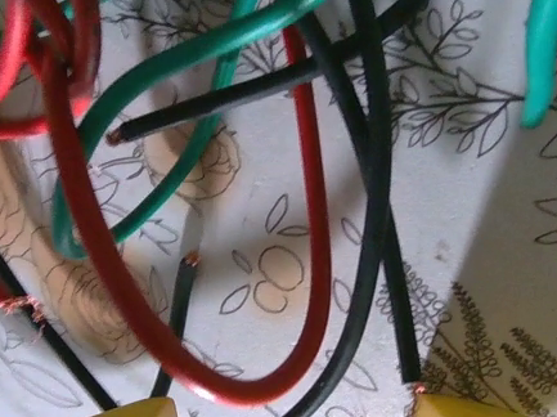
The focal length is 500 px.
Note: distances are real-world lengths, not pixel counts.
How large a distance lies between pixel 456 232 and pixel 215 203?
0.138 feet

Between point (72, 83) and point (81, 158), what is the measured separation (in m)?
0.014

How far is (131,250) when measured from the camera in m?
0.101

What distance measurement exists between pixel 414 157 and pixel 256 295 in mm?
38

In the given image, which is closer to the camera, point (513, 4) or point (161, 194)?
point (513, 4)

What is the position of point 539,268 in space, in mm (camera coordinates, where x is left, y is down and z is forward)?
(-41, 9, 77)

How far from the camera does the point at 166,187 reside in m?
0.092

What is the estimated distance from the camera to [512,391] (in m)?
0.083

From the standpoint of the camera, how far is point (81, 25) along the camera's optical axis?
0.213 ft

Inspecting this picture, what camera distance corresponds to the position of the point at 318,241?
82mm

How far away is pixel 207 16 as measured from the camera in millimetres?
84

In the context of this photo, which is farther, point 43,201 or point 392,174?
point 43,201

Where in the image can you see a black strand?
(372,205)

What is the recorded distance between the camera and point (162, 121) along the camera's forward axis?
0.078 metres

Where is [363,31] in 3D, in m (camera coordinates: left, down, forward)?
(-0.012, -0.025, 0.070)

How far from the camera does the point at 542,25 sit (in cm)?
6.9

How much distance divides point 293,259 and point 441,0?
0.047 m
